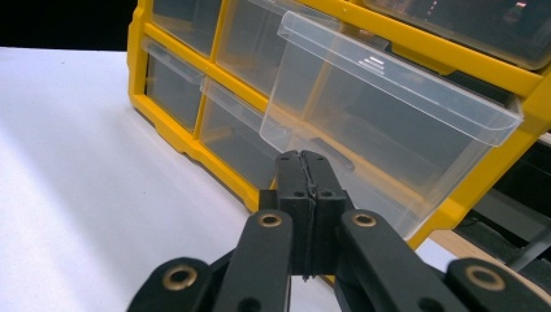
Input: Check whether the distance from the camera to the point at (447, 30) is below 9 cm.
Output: No.
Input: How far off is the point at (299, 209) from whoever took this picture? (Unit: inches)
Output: Around 3.2 in.
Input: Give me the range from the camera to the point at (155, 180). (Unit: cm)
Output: Around 29.8 cm.
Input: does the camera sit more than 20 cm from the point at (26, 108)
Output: Yes.
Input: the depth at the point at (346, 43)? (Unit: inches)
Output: Around 5.2 in.
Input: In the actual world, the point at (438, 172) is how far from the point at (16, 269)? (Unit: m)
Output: Around 0.271 m.
